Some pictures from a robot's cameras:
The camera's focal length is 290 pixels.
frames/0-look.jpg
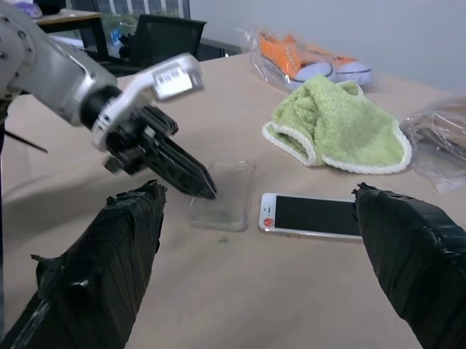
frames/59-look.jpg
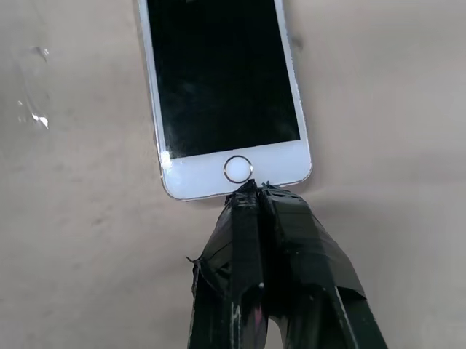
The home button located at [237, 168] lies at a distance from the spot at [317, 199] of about 3.8 cm.
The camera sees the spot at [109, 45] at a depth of 12.2 cm.
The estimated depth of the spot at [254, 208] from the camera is 7.8 cm.
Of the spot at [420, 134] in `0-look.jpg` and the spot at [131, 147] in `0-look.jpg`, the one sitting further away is the spot at [420, 134] in `0-look.jpg`.
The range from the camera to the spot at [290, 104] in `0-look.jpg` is 39.3 cm.
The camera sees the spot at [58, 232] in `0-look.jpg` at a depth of 27.7 cm.
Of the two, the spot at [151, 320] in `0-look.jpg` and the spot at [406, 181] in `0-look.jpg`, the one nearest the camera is the spot at [151, 320] in `0-look.jpg`.
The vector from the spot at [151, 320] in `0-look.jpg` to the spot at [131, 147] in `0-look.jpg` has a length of 14.4 cm.
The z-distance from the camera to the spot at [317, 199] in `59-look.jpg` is 12.4 cm.
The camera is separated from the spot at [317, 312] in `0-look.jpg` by 20.2 cm.
